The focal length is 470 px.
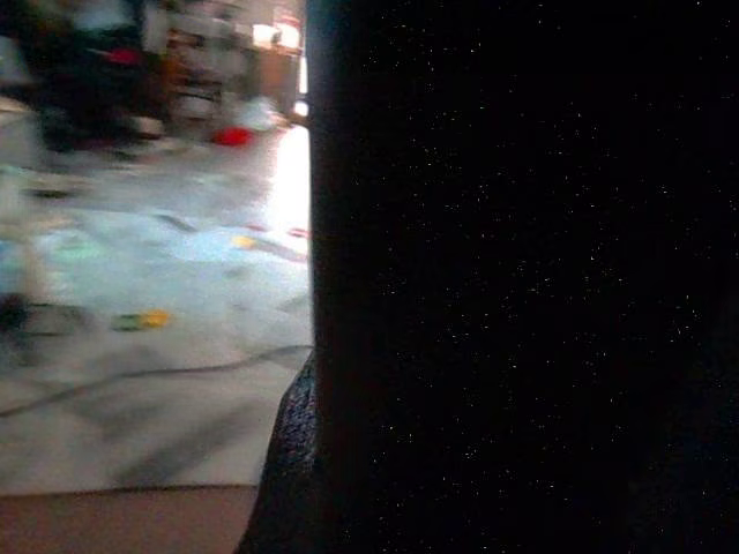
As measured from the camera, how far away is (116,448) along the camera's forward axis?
0.890 metres

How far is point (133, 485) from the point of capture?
839 millimetres

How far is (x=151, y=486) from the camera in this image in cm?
84.0

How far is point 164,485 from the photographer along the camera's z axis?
2.771ft

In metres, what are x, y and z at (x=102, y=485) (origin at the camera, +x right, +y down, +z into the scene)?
(-0.473, 0.381, 0.833)

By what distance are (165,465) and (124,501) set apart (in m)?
0.083

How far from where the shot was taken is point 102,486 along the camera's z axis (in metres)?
0.832

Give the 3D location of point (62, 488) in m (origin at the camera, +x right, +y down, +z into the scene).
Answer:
(-0.535, 0.381, 0.823)

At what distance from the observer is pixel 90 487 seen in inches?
32.59

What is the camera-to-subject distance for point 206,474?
2.851 feet

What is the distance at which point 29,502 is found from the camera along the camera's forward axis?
80.4 centimetres

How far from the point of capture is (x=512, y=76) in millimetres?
47

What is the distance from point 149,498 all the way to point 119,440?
14.4cm

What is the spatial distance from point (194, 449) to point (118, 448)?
5.50 inches

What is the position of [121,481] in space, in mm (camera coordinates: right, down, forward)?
(-443, 379, 842)
